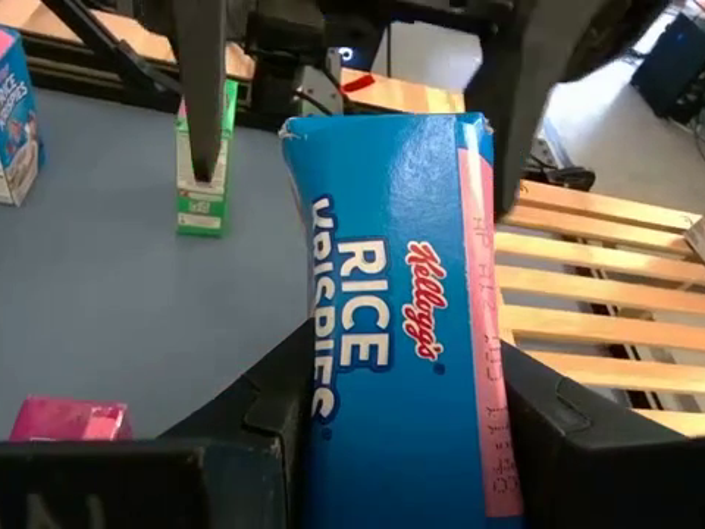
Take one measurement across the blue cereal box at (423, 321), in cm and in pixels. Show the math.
True size ≈ 2.9 cm
Opposite edges: (314, 328), (497, 317)
Apparent size = sqrt((497 - 314)^2 + (328 - 317)^2) = 183 px
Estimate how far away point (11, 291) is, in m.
0.359
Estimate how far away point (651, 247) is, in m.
0.316
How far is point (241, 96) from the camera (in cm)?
54.8
